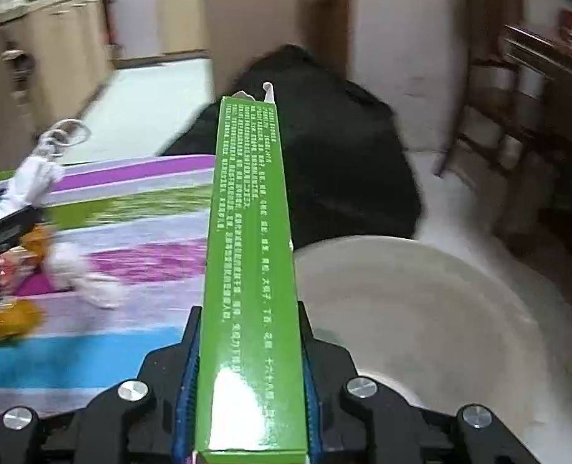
Question: If you measured straight from the orange packet @ (9, 316) to the mask @ (27, 183) with a ruler, what would you get? In cm, please. Roughly is fine. Digits only.
Answer: 19

Question: If you measured straight from the long green carton @ (248, 264) to the bucket @ (432, 313) with a ruler, what would you get? In cm, please. Roughly is fine. Digits only.
Answer: 31

Question: If you measured straight from the point at (57, 35) to the white wad @ (96, 282) with a ruler, what would you get? In cm, please. Roughly is fine. Digits only.
Answer: 192

Question: If you measured straight from the point at (25, 255) to the point at (270, 401) with a ruler, what would you get? In cm, please. Roughly is fine. Digits only.
Answer: 40

Question: If you measured straight from the point at (349, 56) to the point at (421, 211) with a ruler, what would you get? In cm, please. Roughly is fine. Digits only.
Answer: 65

